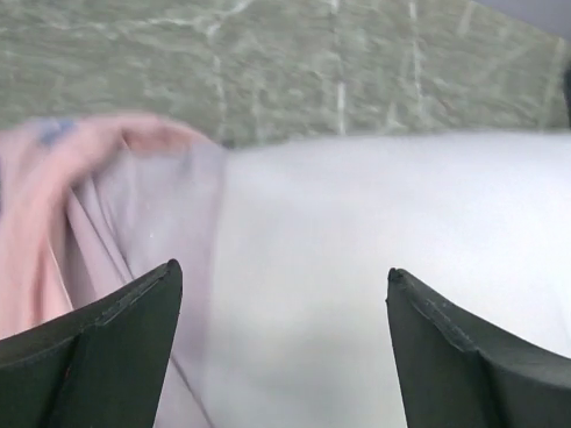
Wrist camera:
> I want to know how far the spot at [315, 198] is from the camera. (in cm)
26.0 cm.
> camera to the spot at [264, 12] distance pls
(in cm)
46.4 cm.
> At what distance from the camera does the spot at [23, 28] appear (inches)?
15.3 in.
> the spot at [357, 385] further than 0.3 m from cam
No.
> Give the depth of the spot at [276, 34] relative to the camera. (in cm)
46.3 cm.
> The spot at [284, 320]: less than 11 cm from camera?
No.
